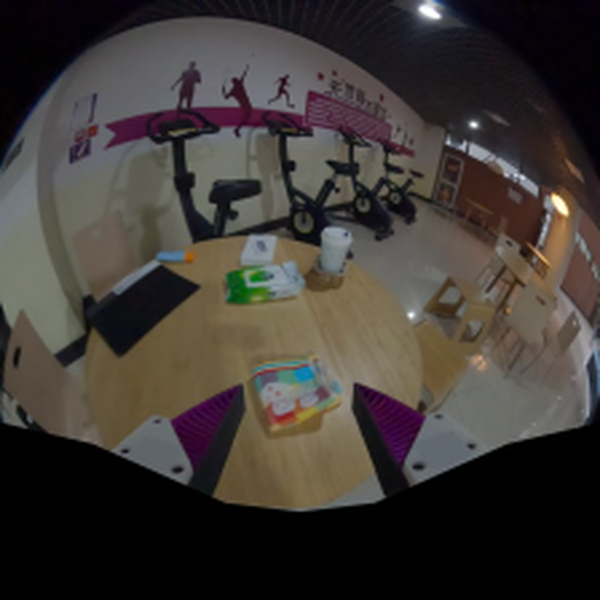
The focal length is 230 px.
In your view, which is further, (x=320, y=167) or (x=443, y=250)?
(x=443, y=250)

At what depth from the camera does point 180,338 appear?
19.20 inches

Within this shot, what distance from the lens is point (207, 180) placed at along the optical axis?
1871 millimetres

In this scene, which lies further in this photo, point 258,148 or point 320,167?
point 320,167

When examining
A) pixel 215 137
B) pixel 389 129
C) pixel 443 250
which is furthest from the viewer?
pixel 389 129

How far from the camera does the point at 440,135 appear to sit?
14.405 feet

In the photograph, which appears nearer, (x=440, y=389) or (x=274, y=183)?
(x=440, y=389)

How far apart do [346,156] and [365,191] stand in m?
0.784

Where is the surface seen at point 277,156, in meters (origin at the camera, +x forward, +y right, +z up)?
(2.267, -0.257, 1.589)

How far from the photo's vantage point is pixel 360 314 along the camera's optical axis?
0.619m

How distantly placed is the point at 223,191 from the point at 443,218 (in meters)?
5.639

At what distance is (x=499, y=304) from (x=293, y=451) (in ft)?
7.044

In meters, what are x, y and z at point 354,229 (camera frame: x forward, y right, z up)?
(3.253, 0.795, 1.019)

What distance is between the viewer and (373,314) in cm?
62.5

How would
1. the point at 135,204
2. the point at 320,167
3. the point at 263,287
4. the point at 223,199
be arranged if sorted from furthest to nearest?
the point at 320,167 → the point at 135,204 → the point at 223,199 → the point at 263,287

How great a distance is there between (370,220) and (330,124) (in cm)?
151.3

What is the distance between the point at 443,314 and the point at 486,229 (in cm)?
527.7

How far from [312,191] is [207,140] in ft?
5.537

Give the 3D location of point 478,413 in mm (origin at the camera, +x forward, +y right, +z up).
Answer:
(1138, 1275, -823)

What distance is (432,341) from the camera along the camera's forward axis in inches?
42.22

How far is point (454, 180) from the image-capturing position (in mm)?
4949

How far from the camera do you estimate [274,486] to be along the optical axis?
0.283 meters

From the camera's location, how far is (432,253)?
303.8 cm
